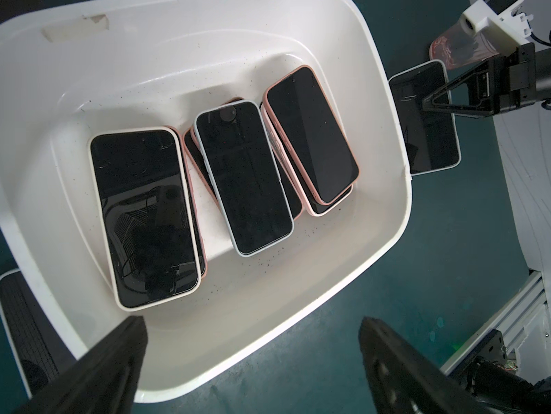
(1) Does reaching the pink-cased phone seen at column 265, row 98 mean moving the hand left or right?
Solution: right
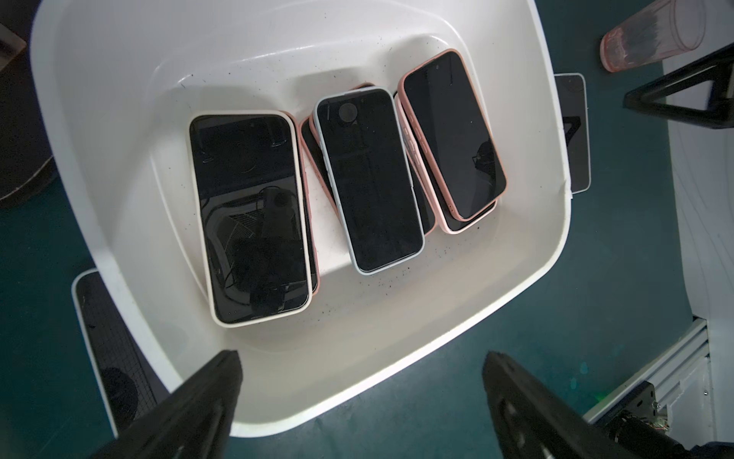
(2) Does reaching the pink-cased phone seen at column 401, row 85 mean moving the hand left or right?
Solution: right
